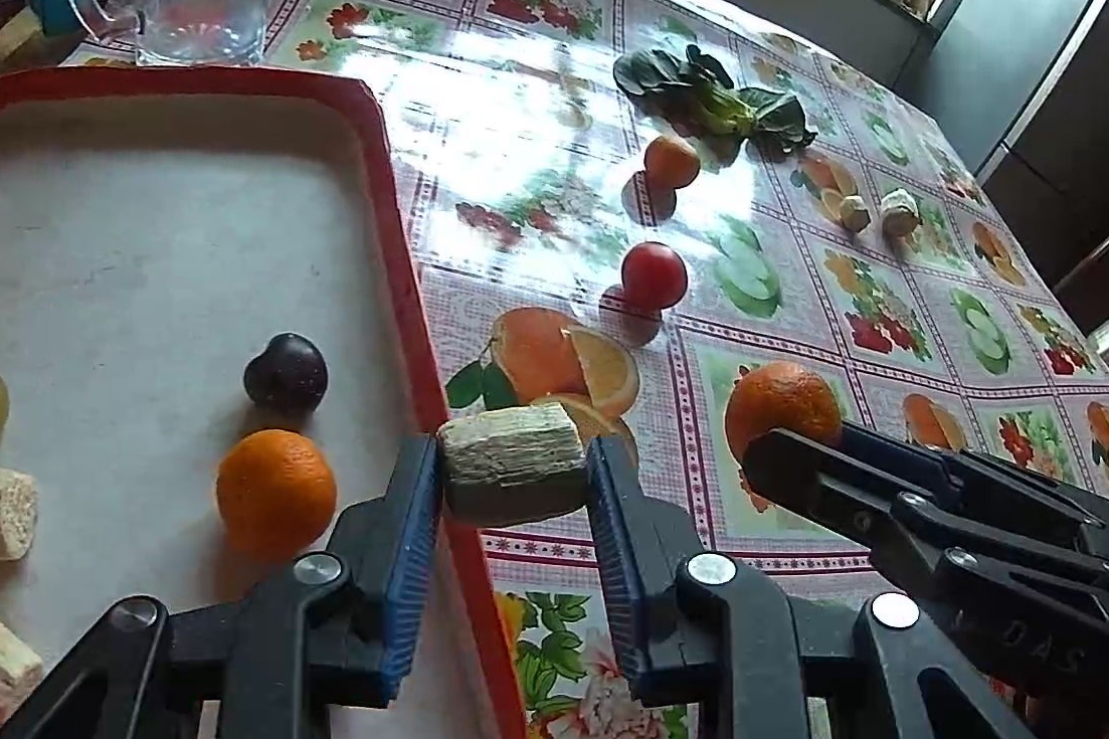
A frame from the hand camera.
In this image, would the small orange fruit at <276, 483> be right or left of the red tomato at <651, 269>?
left
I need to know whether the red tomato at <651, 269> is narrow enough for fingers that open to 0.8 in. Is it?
nope
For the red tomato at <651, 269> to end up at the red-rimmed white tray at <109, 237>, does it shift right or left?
left
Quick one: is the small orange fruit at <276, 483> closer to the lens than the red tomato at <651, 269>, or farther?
closer
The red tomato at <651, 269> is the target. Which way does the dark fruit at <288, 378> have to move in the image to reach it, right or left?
right
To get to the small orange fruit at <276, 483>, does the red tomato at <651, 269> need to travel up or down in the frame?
down
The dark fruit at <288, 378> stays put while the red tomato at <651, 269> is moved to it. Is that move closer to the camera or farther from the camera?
closer
